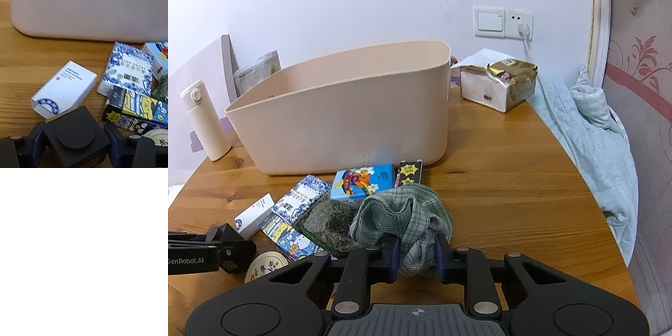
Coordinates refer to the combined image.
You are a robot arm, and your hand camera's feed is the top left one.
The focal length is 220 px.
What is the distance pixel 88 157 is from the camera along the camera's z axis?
0.12 meters

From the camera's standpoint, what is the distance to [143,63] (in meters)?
0.22

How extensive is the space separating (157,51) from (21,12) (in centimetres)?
15.6

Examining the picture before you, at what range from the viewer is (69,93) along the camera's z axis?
0.618ft

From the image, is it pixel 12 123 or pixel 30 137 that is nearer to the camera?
pixel 30 137

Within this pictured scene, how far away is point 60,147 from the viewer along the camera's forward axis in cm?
11.9

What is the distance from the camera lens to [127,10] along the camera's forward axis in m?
0.22

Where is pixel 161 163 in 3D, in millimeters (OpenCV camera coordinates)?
(38, 38, 96)

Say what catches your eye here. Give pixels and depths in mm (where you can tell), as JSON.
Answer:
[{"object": "white carton", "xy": [65, 88], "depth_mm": 190}, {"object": "small black cube", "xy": [76, 147], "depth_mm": 115}, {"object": "blue-and-white patterned box", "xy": [127, 69], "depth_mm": 211}, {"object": "long cartoon-printed box", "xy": [158, 118], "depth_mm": 181}, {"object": "round tin lid", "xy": [160, 138]}, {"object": "pink bin", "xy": [106, 0], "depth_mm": 205}]

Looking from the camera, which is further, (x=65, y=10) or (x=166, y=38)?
(x=166, y=38)

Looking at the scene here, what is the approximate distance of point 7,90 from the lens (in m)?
0.19

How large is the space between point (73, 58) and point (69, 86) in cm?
5.2

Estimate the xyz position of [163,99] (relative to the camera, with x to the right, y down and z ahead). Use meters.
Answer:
(0.076, 0.015, 0.198)

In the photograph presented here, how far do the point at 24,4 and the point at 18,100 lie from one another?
0.10 meters

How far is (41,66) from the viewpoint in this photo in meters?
0.22

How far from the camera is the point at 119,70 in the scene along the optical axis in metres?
0.21

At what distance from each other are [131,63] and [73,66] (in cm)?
5.9

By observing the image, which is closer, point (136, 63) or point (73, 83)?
point (73, 83)
